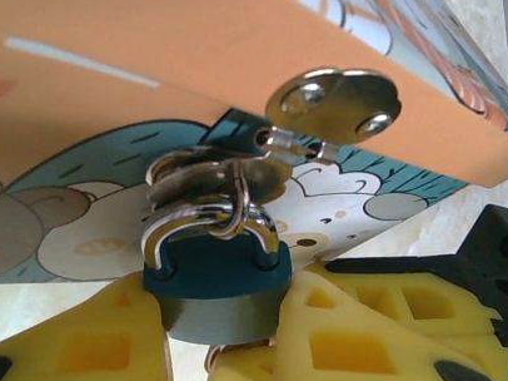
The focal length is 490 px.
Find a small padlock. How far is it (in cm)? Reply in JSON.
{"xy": [220, 290], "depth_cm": 7.8}
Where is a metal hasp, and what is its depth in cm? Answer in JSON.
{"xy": [343, 108], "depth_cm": 6.3}
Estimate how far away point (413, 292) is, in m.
0.121
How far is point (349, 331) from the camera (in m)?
0.072
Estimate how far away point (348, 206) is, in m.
0.103
